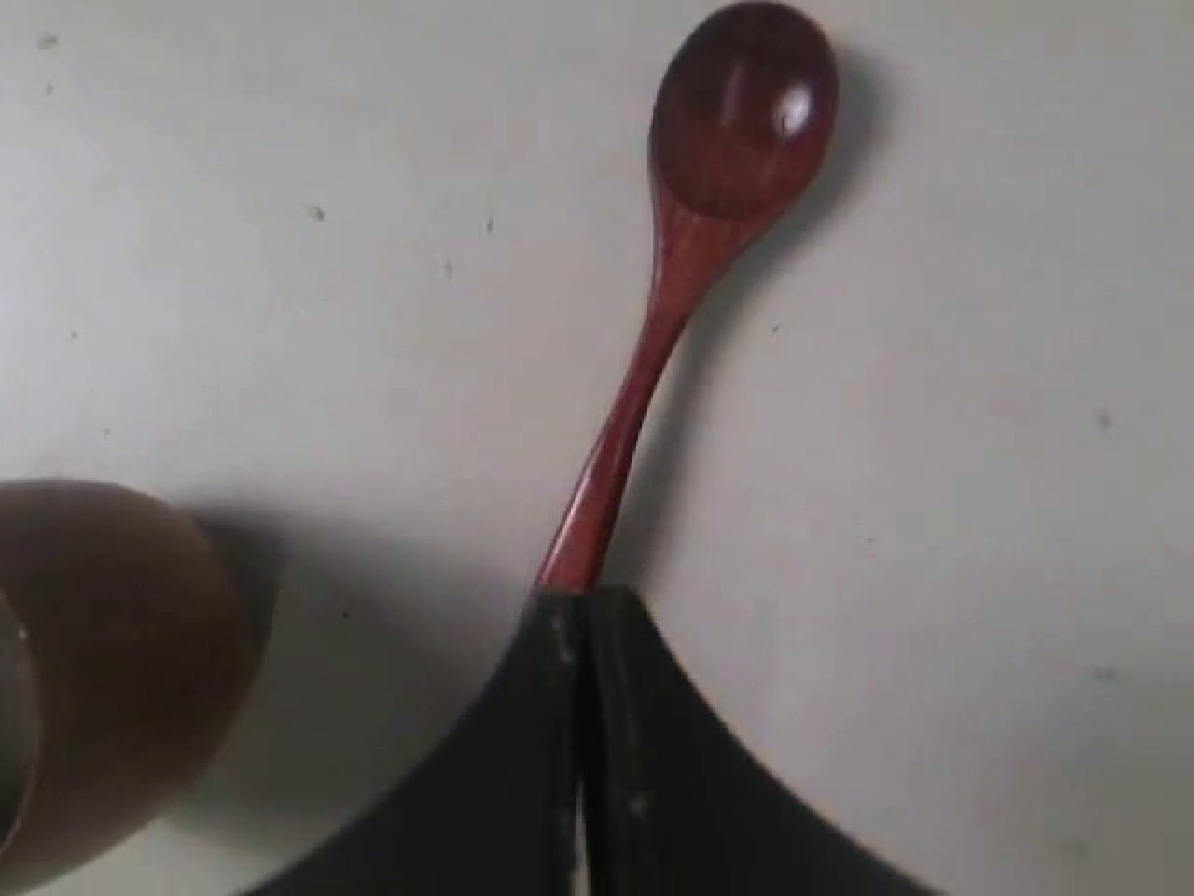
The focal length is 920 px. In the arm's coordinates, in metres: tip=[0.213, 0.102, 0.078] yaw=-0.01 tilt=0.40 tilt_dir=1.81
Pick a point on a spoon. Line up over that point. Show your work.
Spoon: pixel (749, 92)
Going straight down, the gripper lands at: (625, 561)
Offset right in the image ≈ 0.026 m
Offset up in the image ≈ 0.104 m
Image right, in the arm's axes = (cos(yaw), sin(yaw)) = (cos(-0.01), sin(-0.01)) = (1.000, -0.010)
Image up, in the arm's axes = (-sin(yaw), cos(yaw)) = (0.010, 1.000)
Move = offset right * image right + offset up * image up = 0.026 * (1.000, -0.010) + 0.104 * (0.010, 1.000) = (0.027, 0.104) m
New position = tip + move = (0.213, 0.102) + (0.027, 0.104) = (0.240, 0.206) m
Length of the move = sqrt(0.027^2 + 0.104^2) = 0.107 m
Lined up before moving (within 0.02 m)? 0.107 >= 0.02, so no
